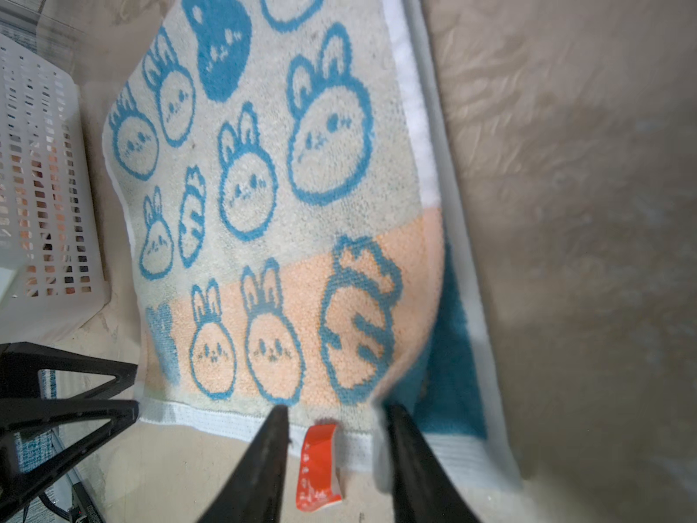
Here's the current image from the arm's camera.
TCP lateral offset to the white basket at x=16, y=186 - 0.31m to the left
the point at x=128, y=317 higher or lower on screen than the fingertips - higher
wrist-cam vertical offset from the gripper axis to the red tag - 0.04m down
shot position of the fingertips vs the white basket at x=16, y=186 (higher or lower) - lower
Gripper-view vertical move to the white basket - up
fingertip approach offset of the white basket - 0.23m
